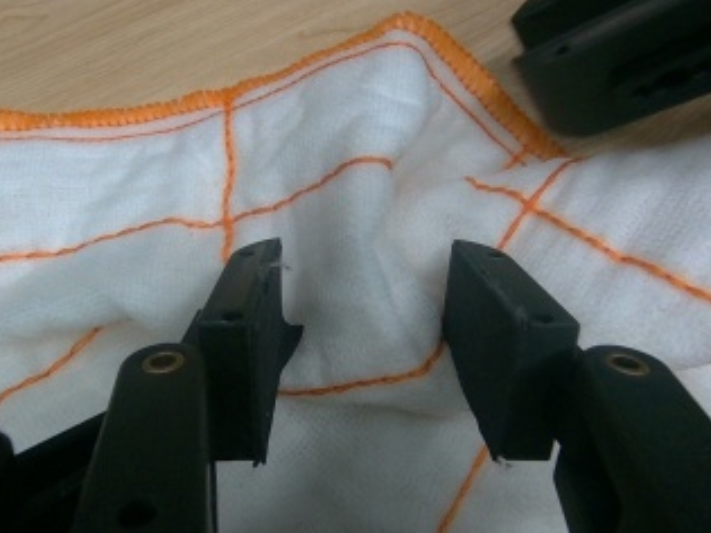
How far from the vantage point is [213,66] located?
15.1cm

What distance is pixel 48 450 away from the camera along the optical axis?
0.189 ft

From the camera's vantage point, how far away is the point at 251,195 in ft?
0.403

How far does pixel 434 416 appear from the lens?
89 mm

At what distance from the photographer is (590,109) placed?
11.0 cm

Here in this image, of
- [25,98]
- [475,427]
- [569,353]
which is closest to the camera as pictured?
[569,353]

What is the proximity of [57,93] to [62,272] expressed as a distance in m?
0.068

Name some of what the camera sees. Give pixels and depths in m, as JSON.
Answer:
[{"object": "cloth", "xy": [68, 276], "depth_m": 0.109}]

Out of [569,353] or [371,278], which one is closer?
[569,353]

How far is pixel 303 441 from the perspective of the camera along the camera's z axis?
0.281 ft

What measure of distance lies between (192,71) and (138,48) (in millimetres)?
21

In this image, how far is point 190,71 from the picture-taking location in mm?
150

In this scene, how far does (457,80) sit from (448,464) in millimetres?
102

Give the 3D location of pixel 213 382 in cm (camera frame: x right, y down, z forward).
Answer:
(-2.0, 1.7, 6.8)

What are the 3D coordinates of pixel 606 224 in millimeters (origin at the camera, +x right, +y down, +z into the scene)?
(62, -10, 126)

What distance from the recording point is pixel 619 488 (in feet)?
0.176

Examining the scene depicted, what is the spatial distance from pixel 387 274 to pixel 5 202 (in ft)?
0.313

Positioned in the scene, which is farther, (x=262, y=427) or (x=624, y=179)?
(x=624, y=179)
